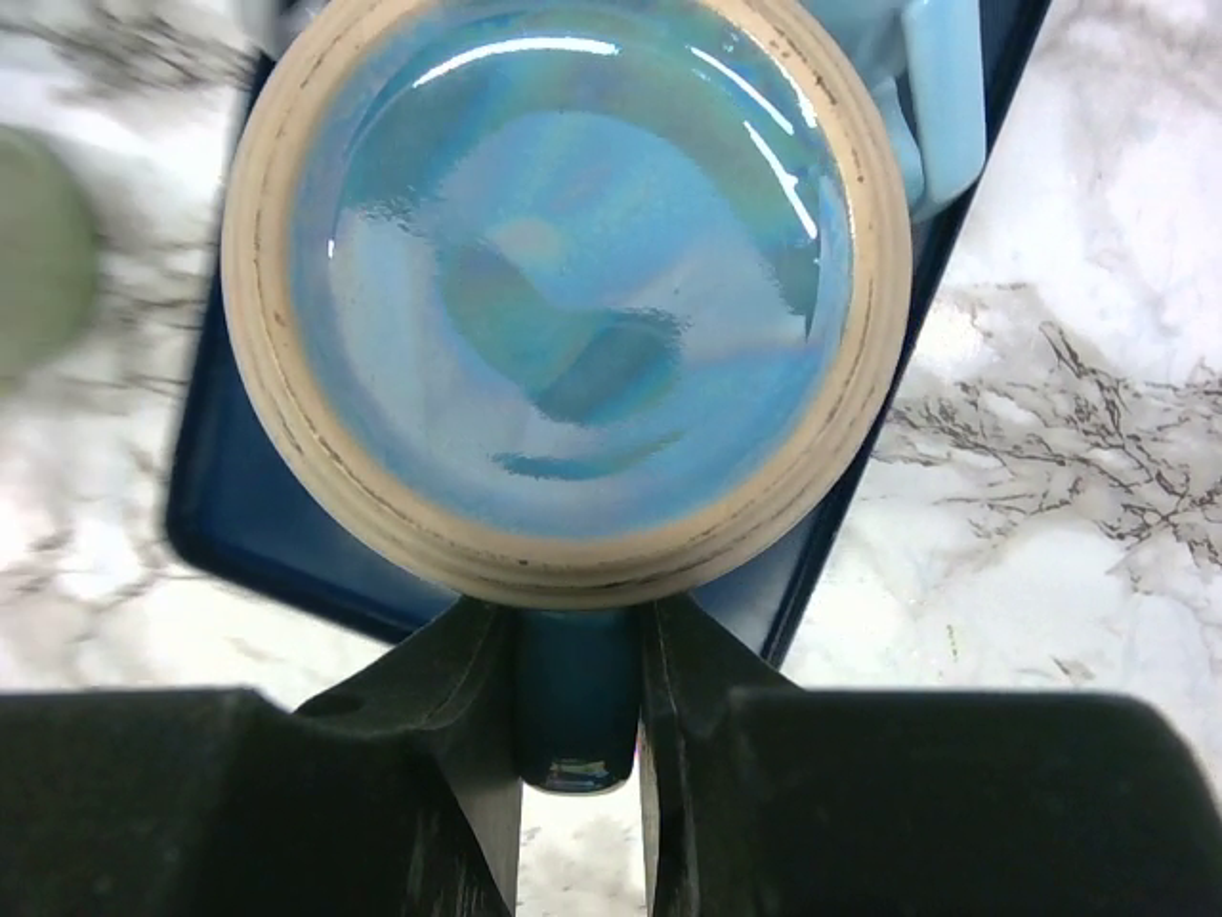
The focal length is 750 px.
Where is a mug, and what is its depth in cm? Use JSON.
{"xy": [566, 262], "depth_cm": 8.8}
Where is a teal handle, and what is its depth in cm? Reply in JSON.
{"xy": [579, 658], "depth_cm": 10.9}
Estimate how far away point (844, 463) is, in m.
0.092
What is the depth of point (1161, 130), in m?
0.215
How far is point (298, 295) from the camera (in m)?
0.088
